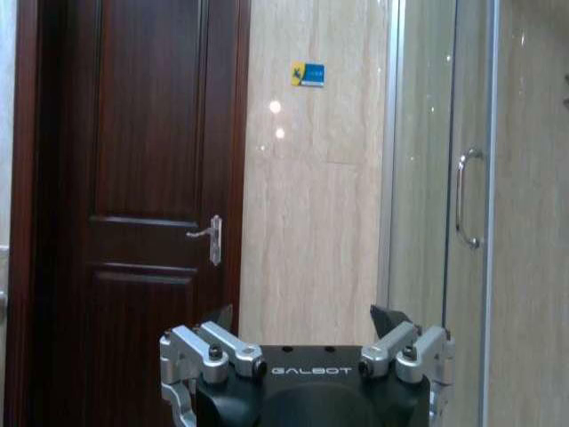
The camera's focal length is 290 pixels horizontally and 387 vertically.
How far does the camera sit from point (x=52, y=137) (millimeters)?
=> Approx. 1076 millimeters
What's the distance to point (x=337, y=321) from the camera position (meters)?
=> Approx. 1.04 meters
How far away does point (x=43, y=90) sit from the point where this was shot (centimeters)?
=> Approx. 104 centimeters
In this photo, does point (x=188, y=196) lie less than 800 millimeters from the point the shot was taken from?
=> Nope
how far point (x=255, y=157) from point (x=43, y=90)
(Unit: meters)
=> Approx. 0.79 meters
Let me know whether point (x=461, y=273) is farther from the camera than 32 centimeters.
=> Yep
